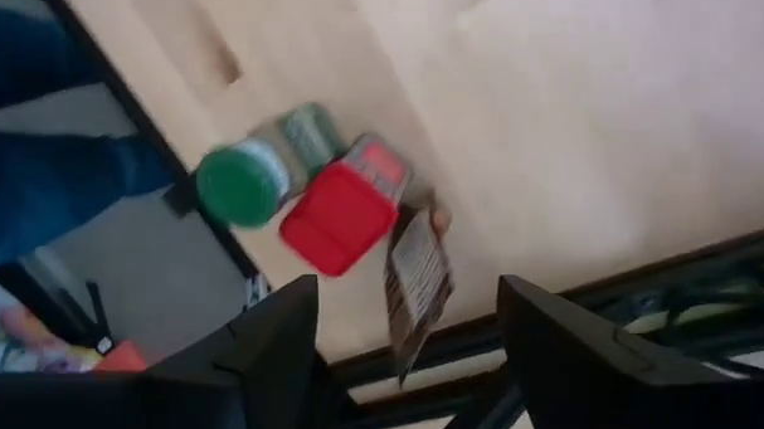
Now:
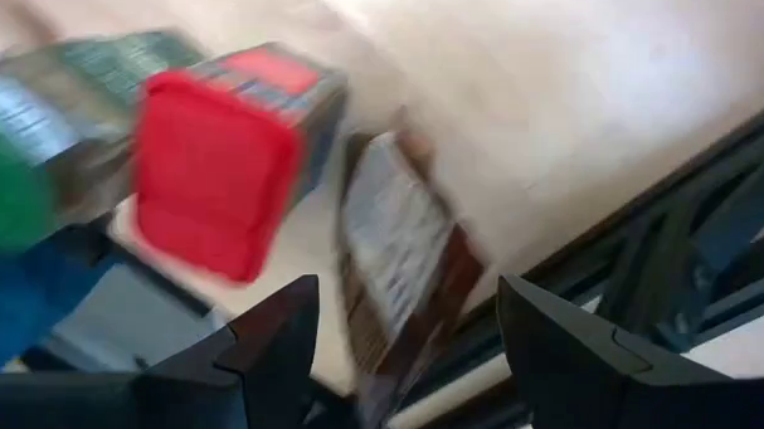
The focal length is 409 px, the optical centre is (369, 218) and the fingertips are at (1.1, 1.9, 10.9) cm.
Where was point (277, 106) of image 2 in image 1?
[391, 194]
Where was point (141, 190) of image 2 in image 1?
[295, 211]
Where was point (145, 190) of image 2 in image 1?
[300, 212]
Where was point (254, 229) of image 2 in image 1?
[354, 253]
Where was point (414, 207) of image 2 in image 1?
[434, 258]
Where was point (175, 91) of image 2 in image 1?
[346, 175]
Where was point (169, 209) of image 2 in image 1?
[309, 227]
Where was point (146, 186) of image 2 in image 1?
[302, 211]
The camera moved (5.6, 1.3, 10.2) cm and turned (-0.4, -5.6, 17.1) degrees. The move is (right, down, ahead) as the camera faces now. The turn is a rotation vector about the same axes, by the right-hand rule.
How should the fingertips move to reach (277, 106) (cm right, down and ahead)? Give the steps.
In image 1: (391, 194)
Lens distortion: small
With the camera's turn undone = (391, 194) rotated by (0.4, 5.6, -17.1) degrees = (422, 180)
Shift in x = 422 − 277 = 145 px
Pixels from centre = 422 − 369 = 53 px
Depth = (focal length × move right − pixels from centre × move ahead) ÷ shift = (409 × 5.6 − 53 × 10.2) ÷ 145 = (2290.4 − 540.6) ÷ 145 = 1749.8 ÷ 145 = 12.1 cm
Right of the camera = (x − centre x) × depth ÷ focal length = (277 − 369) × 12.1 ÷ 409 = -2.7 cm
Down from the camera = (y − centre y) × depth ÷ focal length = (106 − 218) × 12.1 ÷ 409 = -3.3 cm
From the fingertips = (right, down, depth) − fingertips = (-2.7, -3.3, 12.1) − (1.1, 1.9, 10.9) = (-3.8, -5.2, 1.2) cm
Between the fingers? no
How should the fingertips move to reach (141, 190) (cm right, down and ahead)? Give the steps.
In image 1: (295, 211)
Lens distortion: small
With the camera's turn undone = (295, 211) rotated by (0.4, 5.6, -17.1) degrees = (336, 224)
Shift in x = 336 − 141 = 195 px
Pixels from centre = 336 − 369 = -33 px
Depth = (focal length × move right − pixels from centre × move ahead) ÷ shift = (409 × 5.6 − (-33) × 10.2) ÷ 195 = (2290.4 − (-336.6)) ÷ 195 = 2627 ÷ 195 = 13.5 cm
Right of the camera = (x − centre x) × depth ÷ focal length = (141 − 369) × 13.5 ÷ 409 = -7.5 cm
Down from the camera = (y − centre y) × depth ÷ focal length = (190 − 218) × 13.5 ÷ 409 = -0.9 cm
From the fingertips = (right, down, depth) − fingertips = (-7.5, -0.9, 13.5) − (1.1, 1.9, 10.9) = (-8.6, -2.8, 2.6) cm
Between the fingers? no
